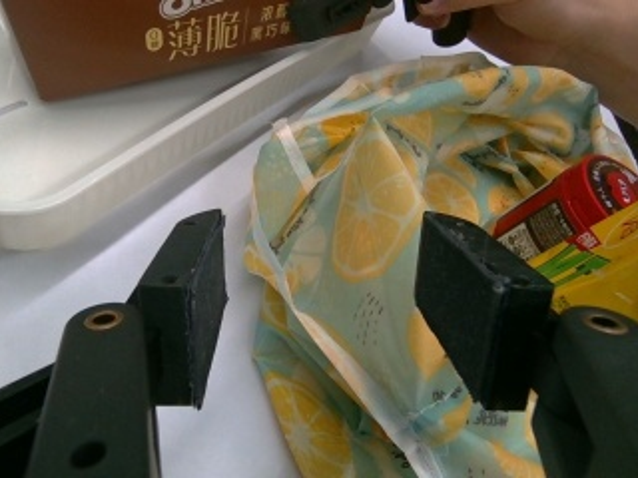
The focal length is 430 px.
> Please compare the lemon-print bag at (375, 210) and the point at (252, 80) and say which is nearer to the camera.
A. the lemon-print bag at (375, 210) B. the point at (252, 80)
A
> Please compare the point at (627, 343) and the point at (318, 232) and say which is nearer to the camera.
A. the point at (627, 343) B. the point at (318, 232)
A
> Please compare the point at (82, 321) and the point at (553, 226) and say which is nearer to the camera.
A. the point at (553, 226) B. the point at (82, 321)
B
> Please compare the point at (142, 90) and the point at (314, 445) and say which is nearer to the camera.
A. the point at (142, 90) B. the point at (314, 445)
B
